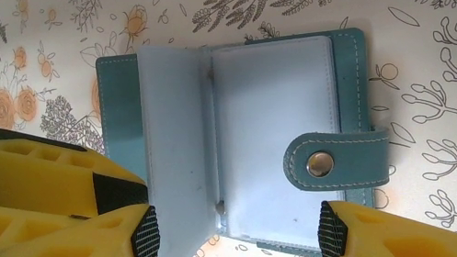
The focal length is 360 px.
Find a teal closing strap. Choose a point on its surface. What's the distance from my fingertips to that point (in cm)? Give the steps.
Where the fingertips would meet: at (239, 218), depth ~ 9.3 cm
Teal closing strap: at (333, 162), depth ~ 12.8 cm
Forward = object depth - fingertip depth = 12.8 - 9.3 = 3.5 cm
Right of the fingertips ~ 3.4 cm
Down from the fingertips ~ -0.7 cm
Straight-line distance = sqrt(forward**2 + right**2 + down**2) = sqrt(3.5**2 + 3.4**2 + (-0.7)**2) = 4.9 cm
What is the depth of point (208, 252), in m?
0.20
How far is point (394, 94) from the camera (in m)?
0.15
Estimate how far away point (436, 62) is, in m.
0.14
